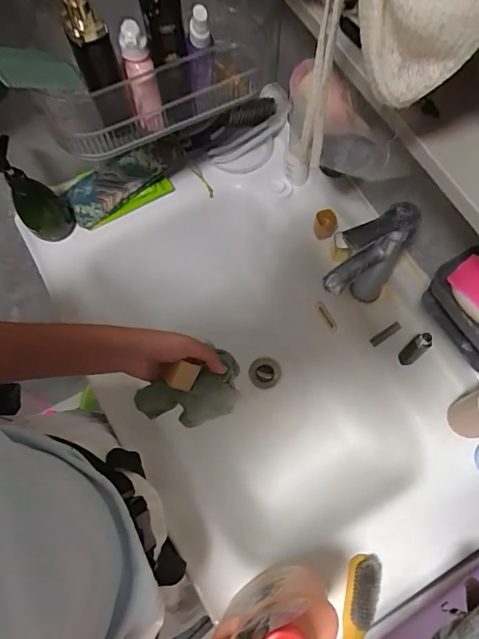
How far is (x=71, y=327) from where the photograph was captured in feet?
1.423

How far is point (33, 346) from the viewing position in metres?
0.425

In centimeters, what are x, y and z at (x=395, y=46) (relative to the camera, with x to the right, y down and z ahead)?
(10.4, -17.6, 29.3)

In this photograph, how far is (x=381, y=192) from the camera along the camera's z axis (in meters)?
0.621

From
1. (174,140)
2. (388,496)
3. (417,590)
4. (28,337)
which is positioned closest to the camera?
(28,337)

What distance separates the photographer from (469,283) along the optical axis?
42.6 cm

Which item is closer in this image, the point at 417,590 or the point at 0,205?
the point at 417,590

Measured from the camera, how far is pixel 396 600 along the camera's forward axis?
18.55 inches

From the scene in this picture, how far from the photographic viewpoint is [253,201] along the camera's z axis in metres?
0.748

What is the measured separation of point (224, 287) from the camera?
750 millimetres

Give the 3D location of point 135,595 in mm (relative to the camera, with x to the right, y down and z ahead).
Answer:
(-94, 249, 344)

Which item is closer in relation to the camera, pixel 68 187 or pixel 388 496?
pixel 388 496

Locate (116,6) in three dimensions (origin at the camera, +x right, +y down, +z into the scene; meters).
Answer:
(-0.148, -0.378, 0.581)

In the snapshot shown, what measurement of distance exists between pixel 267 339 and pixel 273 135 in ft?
1.154

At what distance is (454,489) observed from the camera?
52.7 centimetres

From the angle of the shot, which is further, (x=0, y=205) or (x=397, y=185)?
(x=0, y=205)

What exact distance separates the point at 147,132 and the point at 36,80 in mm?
127

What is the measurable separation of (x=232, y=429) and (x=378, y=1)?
621 mm

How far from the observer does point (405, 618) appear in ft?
1.509

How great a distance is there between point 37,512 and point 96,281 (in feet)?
1.586

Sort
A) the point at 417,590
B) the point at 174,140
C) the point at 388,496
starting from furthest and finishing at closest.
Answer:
the point at 174,140
the point at 388,496
the point at 417,590

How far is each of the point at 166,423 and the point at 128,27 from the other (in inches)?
18.23

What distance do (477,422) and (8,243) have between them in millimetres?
825
